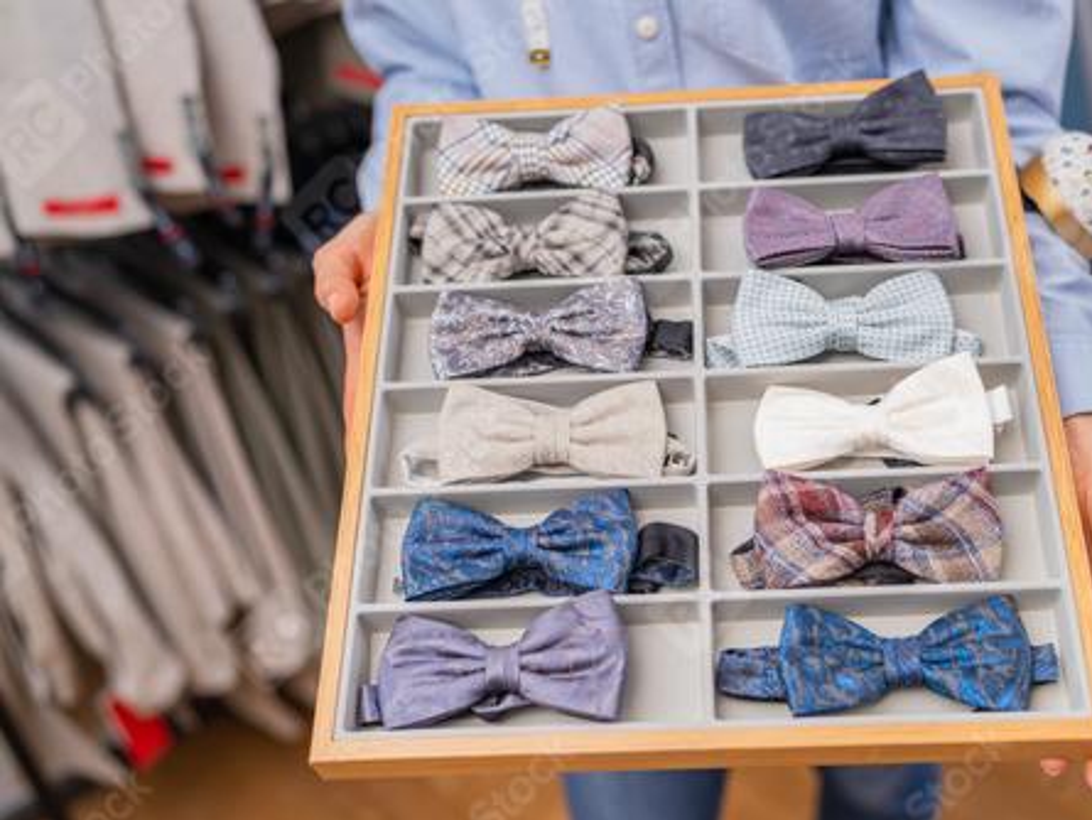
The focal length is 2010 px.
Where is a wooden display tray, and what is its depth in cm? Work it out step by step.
Location: (722, 472)
Edge pixels: (347, 516), (1061, 421)
Size in pixels = sqrt((1061 - 347)^2 + (516 - 421)^2) = 720 px
Actual size: about 37.1 cm
Distance from the camera = focal length * actual size / size in pixels = 2010 * 37.1 / 720 = 103.6 cm
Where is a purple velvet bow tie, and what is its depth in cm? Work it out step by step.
Location: (501, 673)
Edge pixels: (361, 688), (624, 651)
Size in pixels = sqrt((624 - 361)^2 + (688 - 651)^2) = 266 px
Actual size: about 13.0 cm
Distance from the camera = focal length * actual size / size in pixels = 2010 * 13.0 / 266 = 98.2 cm
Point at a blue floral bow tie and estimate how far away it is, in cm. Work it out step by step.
Location: (887, 664)
Edge pixels: (717, 669), (1056, 656)
Size in pixels = sqrt((1056 - 717)^2 + (669 - 656)^2) = 339 px
Actual size: about 16.6 cm
Distance from the camera = focal length * actual size / size in pixels = 2010 * 16.6 / 339 = 98.4 cm
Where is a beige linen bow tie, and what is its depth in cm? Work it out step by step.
Location: (548, 438)
Edge pixels: (403, 452), (676, 440)
Size in pixels = sqrt((676 - 403)^2 + (452 - 440)^2) = 273 px
Actual size: about 14.2 cm
Distance from the camera = focal length * actual size / size in pixels = 2010 * 14.2 / 273 = 104.5 cm
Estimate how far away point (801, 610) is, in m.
1.00
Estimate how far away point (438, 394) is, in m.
1.07
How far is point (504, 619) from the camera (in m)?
1.03
